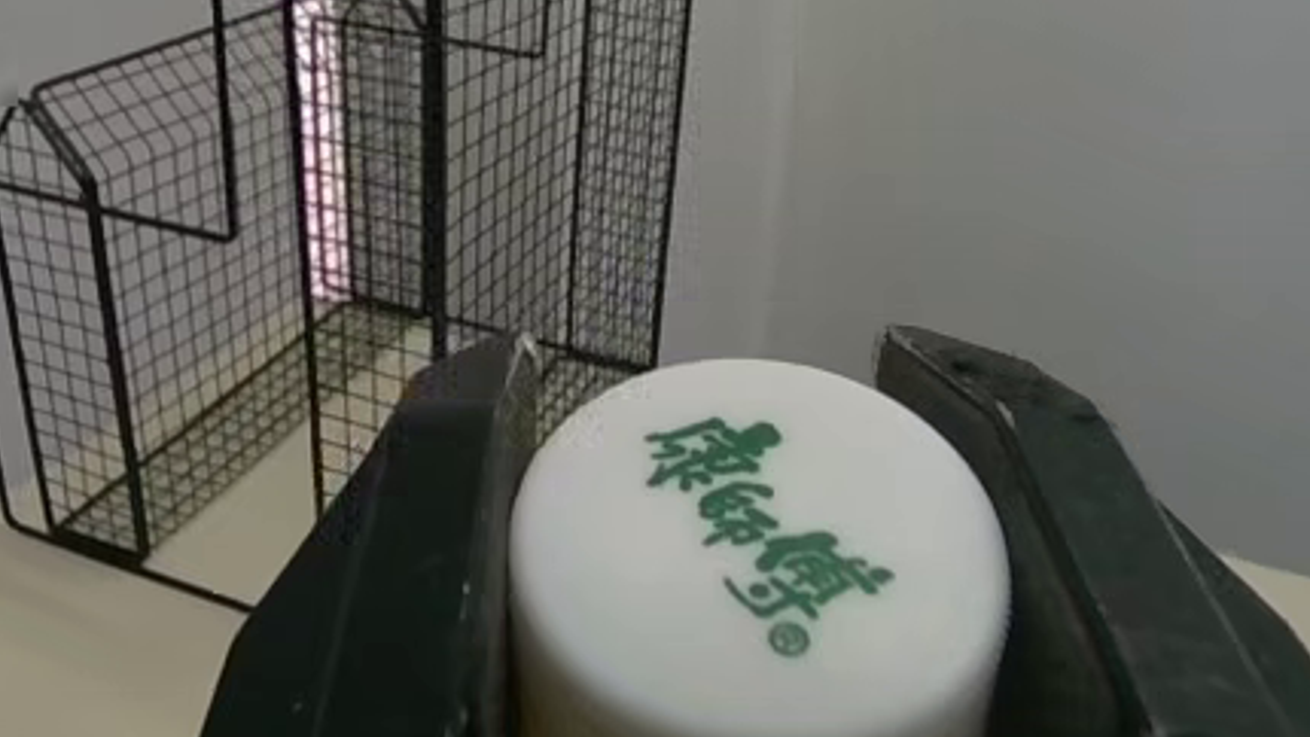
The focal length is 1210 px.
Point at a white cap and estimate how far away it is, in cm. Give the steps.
Location: (763, 571)
Opposite edges: (516, 636), (1003, 636)
Size in the image = 1003 − 516 = 487 px
True size ≈ 2.8 cm
Distance = focal length × true size / size in the image = 1210 × 2.8 / 487 = 7.0 cm
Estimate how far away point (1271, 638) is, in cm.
6.2
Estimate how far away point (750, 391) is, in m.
0.084
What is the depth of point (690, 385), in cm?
8.5
